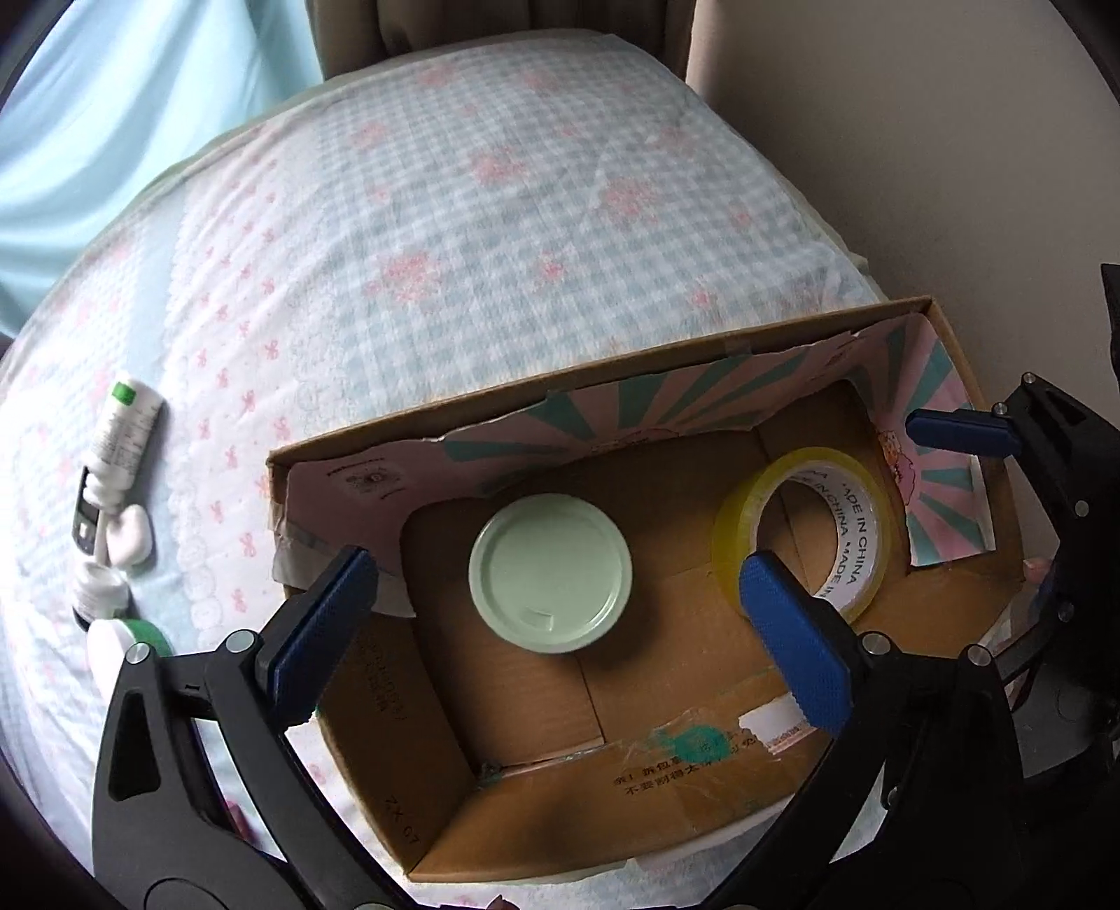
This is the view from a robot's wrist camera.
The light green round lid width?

2.7 inches

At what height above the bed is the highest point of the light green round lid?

1.8 inches

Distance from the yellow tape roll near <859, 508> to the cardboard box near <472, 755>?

9.7 inches

